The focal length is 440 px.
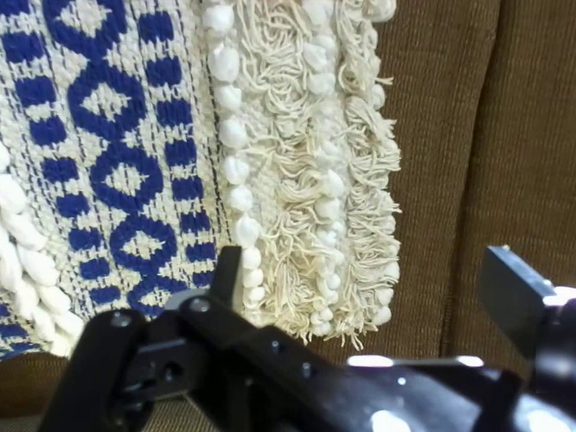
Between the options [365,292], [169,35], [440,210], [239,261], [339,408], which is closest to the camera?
[339,408]

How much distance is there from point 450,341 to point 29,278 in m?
0.361

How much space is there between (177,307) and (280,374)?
40 mm

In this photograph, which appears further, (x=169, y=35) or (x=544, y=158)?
(x=544, y=158)

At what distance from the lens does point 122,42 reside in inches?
8.78

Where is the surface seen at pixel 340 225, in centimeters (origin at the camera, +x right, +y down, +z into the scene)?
(3.3, 0.6, 28.0)

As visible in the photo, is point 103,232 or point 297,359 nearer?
point 297,359

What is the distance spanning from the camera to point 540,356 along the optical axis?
90 mm

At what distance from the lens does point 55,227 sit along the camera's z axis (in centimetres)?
24.9

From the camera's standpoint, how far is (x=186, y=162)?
247 mm

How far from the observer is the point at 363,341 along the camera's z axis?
411 mm

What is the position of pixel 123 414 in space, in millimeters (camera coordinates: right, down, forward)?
(-31, 37, 81)

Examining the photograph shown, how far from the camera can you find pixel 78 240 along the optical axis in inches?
10.05

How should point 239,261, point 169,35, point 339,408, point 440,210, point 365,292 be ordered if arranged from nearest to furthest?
point 339,408 → point 239,261 → point 169,35 → point 365,292 → point 440,210

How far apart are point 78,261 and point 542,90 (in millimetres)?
382

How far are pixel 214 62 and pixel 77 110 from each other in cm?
7.7

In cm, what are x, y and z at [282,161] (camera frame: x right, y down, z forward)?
(-0.3, -3.1, 25.2)

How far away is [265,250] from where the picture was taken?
0.911 feet

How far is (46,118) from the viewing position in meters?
0.229

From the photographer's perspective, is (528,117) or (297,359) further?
(528,117)

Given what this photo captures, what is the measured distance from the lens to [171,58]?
22.9cm

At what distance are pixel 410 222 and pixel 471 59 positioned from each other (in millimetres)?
144

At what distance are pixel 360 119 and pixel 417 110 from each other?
0.415 ft
